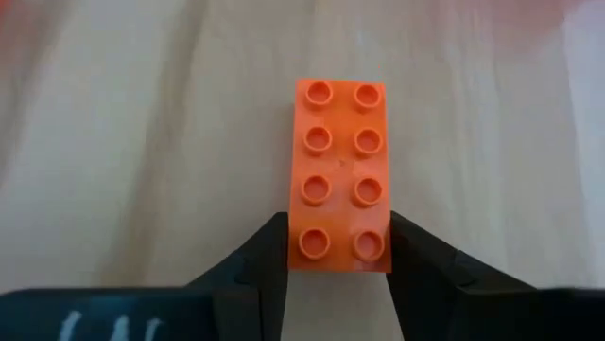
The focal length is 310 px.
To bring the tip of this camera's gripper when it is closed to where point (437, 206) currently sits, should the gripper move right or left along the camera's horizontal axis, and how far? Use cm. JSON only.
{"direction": "right", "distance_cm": 4.3}

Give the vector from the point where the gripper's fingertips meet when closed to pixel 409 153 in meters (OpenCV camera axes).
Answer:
(0.032, -0.026, 0.014)

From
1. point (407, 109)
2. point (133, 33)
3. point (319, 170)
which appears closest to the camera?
point (319, 170)

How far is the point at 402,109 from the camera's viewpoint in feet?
0.417

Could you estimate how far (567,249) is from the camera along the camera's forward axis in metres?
0.133

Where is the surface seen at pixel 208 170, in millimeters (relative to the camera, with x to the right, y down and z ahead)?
(-33, -1, 104)

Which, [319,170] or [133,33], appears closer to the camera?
[319,170]

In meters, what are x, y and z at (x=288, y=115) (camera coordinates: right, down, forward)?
(-0.006, -0.022, 0.115)

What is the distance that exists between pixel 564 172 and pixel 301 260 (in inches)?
5.42

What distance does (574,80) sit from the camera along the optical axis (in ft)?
0.506

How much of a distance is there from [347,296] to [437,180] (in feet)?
0.192

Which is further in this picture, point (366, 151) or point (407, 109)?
point (407, 109)

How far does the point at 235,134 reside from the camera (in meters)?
0.109

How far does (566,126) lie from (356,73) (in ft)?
0.360

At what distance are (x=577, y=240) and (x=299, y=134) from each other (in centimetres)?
13.9

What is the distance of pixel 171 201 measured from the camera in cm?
10.0

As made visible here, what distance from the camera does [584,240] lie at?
136 mm

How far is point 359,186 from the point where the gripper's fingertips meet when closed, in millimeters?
26

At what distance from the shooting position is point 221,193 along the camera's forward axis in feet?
0.340

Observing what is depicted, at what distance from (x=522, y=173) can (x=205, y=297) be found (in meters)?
0.148

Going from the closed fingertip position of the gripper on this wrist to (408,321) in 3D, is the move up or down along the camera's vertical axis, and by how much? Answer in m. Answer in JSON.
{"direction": "down", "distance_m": 0.020}

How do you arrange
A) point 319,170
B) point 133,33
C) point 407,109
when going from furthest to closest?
point 407,109, point 133,33, point 319,170

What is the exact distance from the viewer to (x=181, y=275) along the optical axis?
0.096 meters

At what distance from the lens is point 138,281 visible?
0.093 meters

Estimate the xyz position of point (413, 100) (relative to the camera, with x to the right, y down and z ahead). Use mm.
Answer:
(46, -30, 129)

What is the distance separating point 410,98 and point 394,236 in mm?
67

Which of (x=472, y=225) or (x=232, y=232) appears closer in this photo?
(x=232, y=232)
